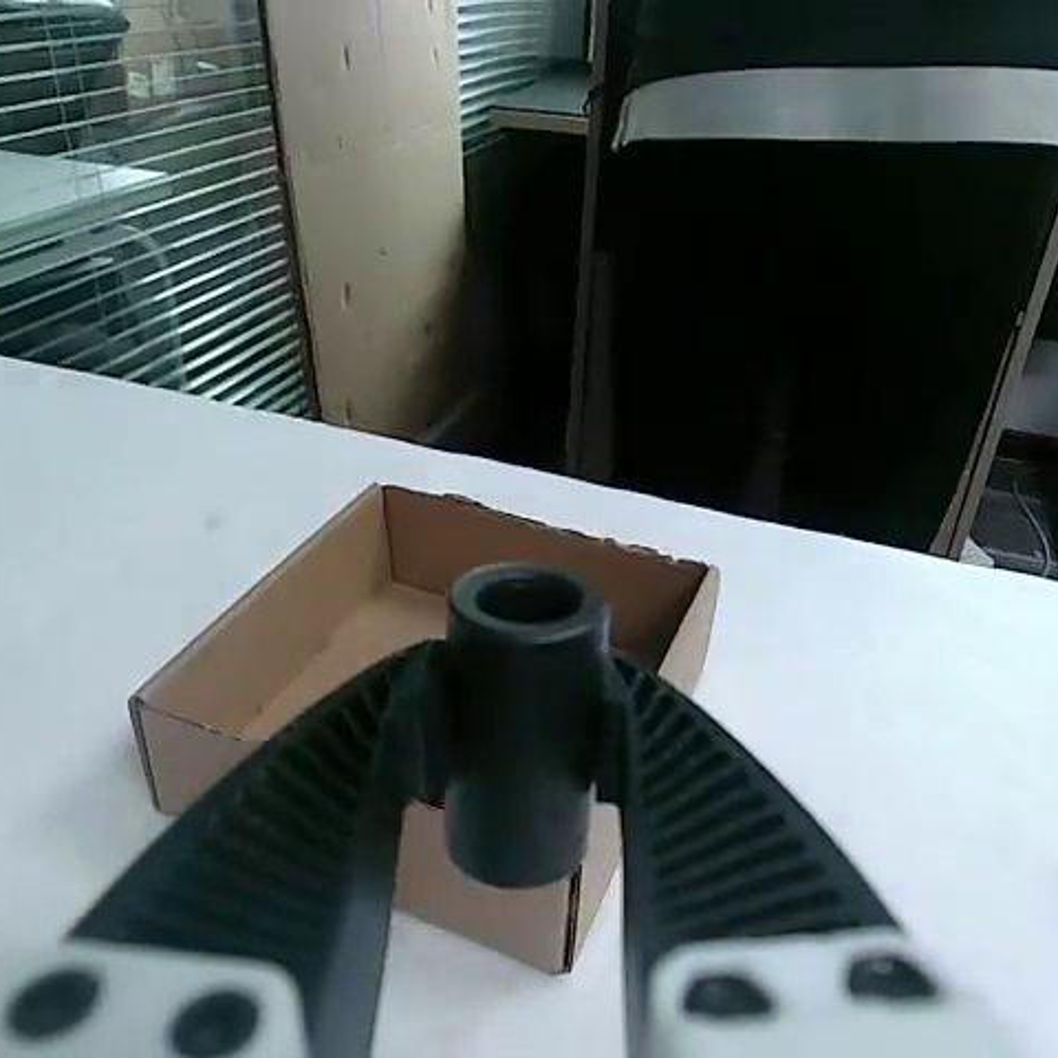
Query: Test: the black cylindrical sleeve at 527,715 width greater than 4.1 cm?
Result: no
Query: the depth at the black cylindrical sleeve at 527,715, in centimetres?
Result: The black cylindrical sleeve at 527,715 sits 12.1 cm from the camera.
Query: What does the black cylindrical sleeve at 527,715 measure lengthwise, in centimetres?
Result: From one end to the other, the black cylindrical sleeve at 527,715 is roughly 4.3 cm.
